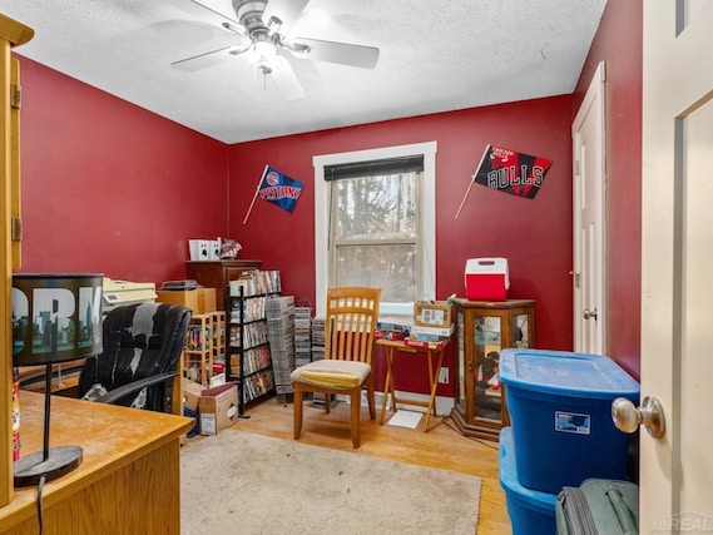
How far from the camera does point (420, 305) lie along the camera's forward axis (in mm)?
2898

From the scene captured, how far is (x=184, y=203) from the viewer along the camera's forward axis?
3.48 metres

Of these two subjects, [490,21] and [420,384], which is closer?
[490,21]

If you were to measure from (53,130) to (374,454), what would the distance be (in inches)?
116

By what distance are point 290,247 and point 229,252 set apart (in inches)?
22.3

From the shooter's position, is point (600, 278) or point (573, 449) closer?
point (573, 449)

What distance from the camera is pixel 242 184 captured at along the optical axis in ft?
13.0

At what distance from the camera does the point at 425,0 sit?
1827 mm

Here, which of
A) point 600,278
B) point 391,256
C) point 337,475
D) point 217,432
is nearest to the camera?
point 600,278

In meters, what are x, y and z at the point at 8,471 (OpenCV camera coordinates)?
(-0.64, 0.37, 0.71)

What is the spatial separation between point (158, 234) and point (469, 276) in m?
2.57

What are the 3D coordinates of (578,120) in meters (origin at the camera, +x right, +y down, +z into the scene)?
(1.48, -0.98, 2.44)

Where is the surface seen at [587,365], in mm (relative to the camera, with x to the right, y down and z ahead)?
(961, 407, 1522)

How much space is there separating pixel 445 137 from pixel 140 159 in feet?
8.17

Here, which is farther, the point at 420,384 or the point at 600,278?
the point at 420,384

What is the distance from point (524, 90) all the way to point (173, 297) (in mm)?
3110

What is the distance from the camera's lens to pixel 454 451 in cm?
244

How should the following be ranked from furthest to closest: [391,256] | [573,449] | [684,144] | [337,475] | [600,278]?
[391,256]
[337,475]
[600,278]
[573,449]
[684,144]

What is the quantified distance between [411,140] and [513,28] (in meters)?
1.29

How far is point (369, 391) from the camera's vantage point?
2.96 meters

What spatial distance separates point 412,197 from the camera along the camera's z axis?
10.8 ft

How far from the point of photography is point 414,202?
130 inches

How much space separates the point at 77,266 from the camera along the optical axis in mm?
2645
